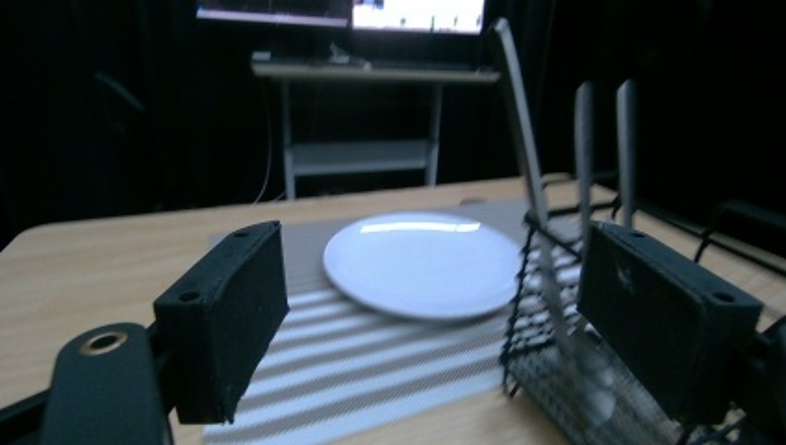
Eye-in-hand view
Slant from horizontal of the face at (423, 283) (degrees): 2°
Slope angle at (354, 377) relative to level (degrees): 1°
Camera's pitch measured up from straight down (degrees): 66°
